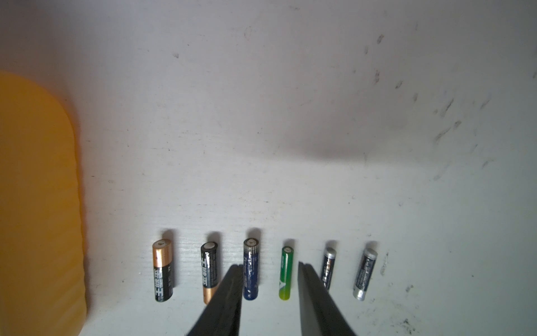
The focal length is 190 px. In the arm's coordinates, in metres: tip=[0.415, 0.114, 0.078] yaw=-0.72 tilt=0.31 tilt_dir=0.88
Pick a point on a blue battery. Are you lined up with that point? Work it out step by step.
Blue battery: at (250, 268)
Spot straight below the gripper: (269, 218)
Error right in the picture ≈ -0.016 m
Error up in the picture ≈ -0.037 m
Picture right, in the arm's axes = (cos(yaw), sin(yaw)) = (cos(-0.72), sin(-0.72)) = (0.752, -0.659)
Picture up, in the arm's axes = (-sin(yaw), cos(yaw)) = (0.659, 0.752)
Move = error right × picture right + error up × picture up = -0.016 × (0.752, -0.659) + (-0.037) × (0.659, 0.752) = (-0.036, -0.017) m
Target = tip + move = (0.415, 0.114) + (-0.036, -0.017) = (0.379, 0.097) m
Distance to move = √((-0.036)² + (-0.017)²) = 0.040 m
Lined up (within 0.02 m)? 0.040 ≥ 0.02, so no
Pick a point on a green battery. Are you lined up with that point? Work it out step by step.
Green battery: at (288, 251)
Spot straight below the gripper: (269, 218)
Error right in the picture ≈ 0.015 m
Error up in the picture ≈ -0.025 m
Picture right, in the arm's axes = (cos(yaw), sin(yaw)) = (cos(-0.72), sin(-0.72)) = (0.752, -0.659)
Picture up, in the arm's axes = (-sin(yaw), cos(yaw)) = (0.659, 0.752)
Move = error right × picture right + error up × picture up = 0.015 × (0.752, -0.659) + (-0.025) × (0.659, 0.752) = (-0.005, -0.029) m
Target = tip + move = (0.415, 0.114) + (-0.005, -0.029) = (0.410, 0.085) m
Distance to move = √((-0.005)² + (-0.029)²) = 0.029 m
Lined up (within 0.02 m)? 0.029 ≥ 0.02, so no
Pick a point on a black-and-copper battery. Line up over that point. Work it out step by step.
Black-and-copper battery: at (163, 251)
Spot straight below the gripper: (269, 218)
Error right in the picture ≈ -0.087 m
Error up in the picture ≈ -0.023 m
Picture right, in the arm's axes = (cos(yaw), sin(yaw)) = (cos(-0.72), sin(-0.72)) = (0.752, -0.659)
Picture up, in the arm's axes = (-sin(yaw), cos(yaw)) = (0.659, 0.752)
Move = error right × picture right + error up × picture up = -0.087 × (0.752, -0.659) + (-0.023) × (0.659, 0.752) = (-0.081, 0.040) m
Target = tip + move = (0.415, 0.114) + (-0.081, 0.040) = (0.334, 0.154) m
Distance to move = √((-0.081)² + 0.040²) = 0.090 m
Lined up before moving (within 0.02 m)? 0.090 ≥ 0.02, so no
